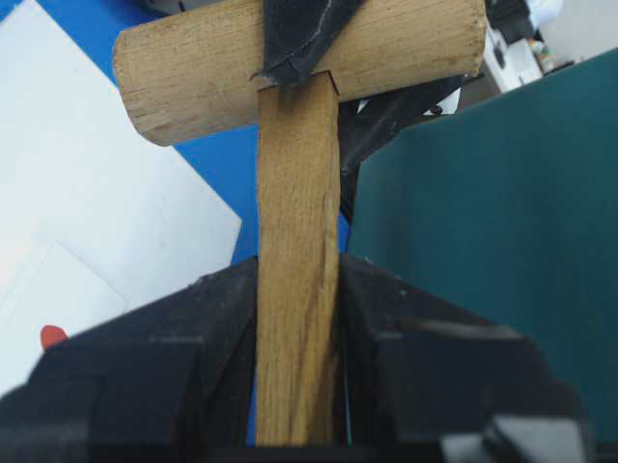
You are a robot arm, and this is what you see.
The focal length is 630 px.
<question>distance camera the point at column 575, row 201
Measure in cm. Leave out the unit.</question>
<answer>44.5</answer>
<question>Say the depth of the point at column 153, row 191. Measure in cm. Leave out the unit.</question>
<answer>45.5</answer>
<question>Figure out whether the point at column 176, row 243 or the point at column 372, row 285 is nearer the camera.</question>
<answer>point at column 372, row 285</answer>
